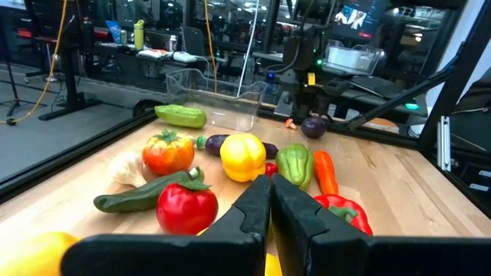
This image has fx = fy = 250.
If this picture were rotated 180 degrees, would the red pepper @ [345, 208] end up to the right or left of the yellow pepper @ [242, 150]? Answer: left
Turn the picture a quarter turn counterclockwise: would the yellow pepper @ [242, 150] be above or below the red pepper @ [345, 208]? Answer: below
Would an on-camera flash light the red pepper @ [345, 208] less strongly than the yellow pepper @ [242, 150]? Answer: no
